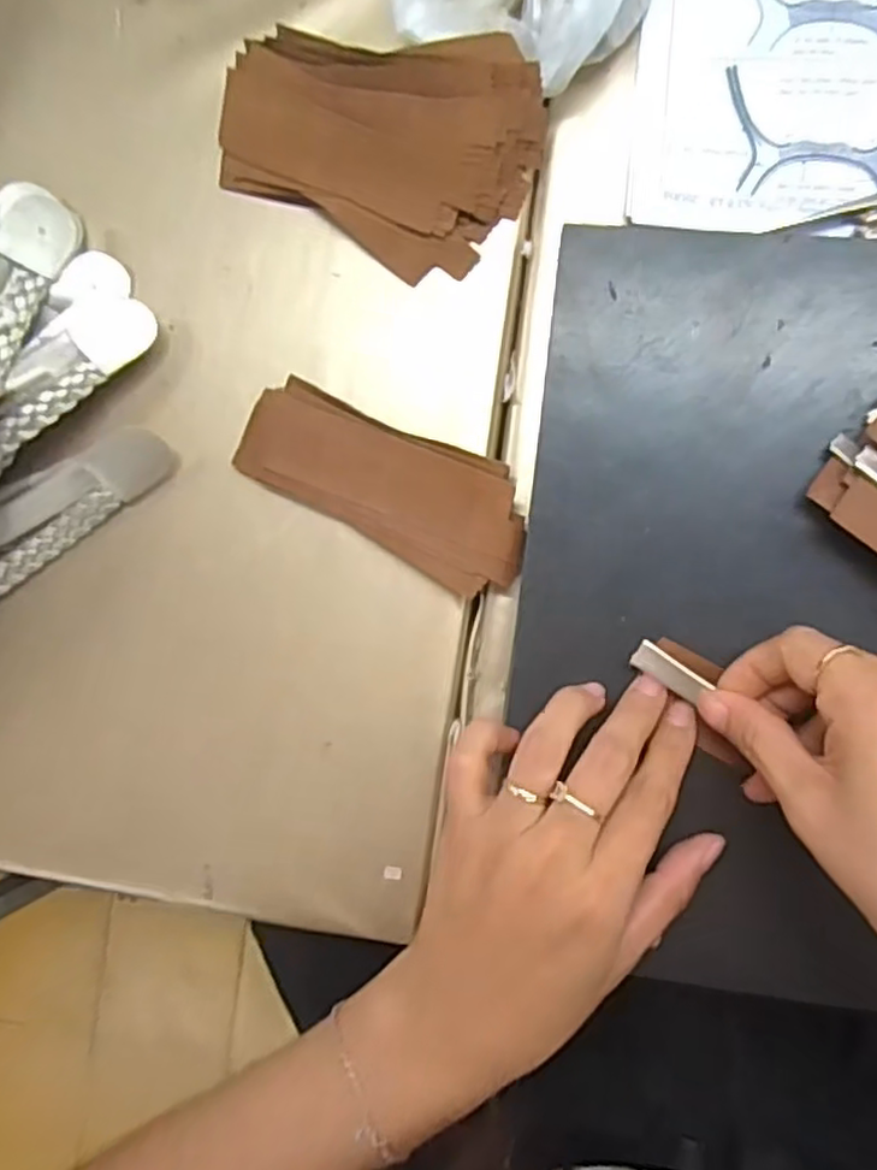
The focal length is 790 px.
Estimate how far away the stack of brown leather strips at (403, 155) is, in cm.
34.2
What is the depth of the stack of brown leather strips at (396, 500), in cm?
34.4
